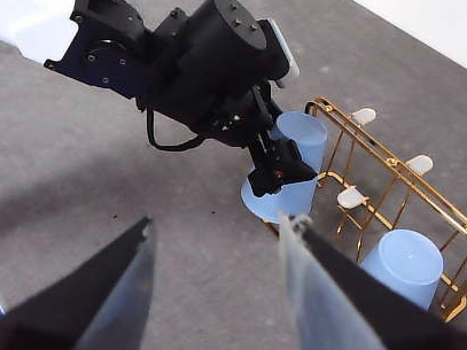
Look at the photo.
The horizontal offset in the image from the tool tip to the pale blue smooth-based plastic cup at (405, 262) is 6.1 inches right.
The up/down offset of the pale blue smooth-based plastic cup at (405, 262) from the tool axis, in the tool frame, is 7.8 inches down.
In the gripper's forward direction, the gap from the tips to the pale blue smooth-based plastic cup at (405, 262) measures 10.8 inches.
